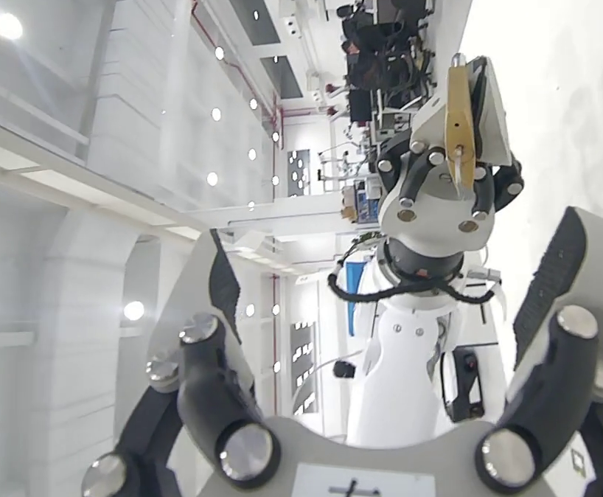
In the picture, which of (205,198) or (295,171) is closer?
(205,198)

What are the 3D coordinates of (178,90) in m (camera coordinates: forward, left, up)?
(4.602, 1.548, 1.998)

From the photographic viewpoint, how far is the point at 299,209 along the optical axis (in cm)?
525.3

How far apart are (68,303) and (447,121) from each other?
12.854 feet

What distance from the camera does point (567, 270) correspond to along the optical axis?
3.13 inches

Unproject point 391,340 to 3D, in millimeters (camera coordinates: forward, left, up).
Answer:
(308, -79, -81)

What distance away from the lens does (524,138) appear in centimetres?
34.9

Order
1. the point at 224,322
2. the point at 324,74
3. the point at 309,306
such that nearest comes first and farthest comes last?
the point at 224,322 → the point at 324,74 → the point at 309,306

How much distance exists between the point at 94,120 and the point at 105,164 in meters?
0.478

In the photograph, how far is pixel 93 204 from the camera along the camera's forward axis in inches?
143.46

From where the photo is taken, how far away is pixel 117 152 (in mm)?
3769

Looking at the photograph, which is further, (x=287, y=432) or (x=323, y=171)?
(x=323, y=171)

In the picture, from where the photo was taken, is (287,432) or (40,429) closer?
(287,432)

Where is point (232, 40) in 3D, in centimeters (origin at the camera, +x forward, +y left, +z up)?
(591.5, 116.9, 348.8)

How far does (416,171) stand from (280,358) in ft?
22.731

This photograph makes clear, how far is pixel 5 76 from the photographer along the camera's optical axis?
3041 millimetres

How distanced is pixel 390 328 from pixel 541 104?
10.26 inches

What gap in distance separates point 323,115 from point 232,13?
2.163 metres

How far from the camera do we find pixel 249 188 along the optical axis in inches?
248.89

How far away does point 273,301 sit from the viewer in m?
6.937

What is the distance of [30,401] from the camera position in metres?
3.220

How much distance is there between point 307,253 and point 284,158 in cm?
175.2

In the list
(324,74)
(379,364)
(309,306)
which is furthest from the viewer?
(309,306)
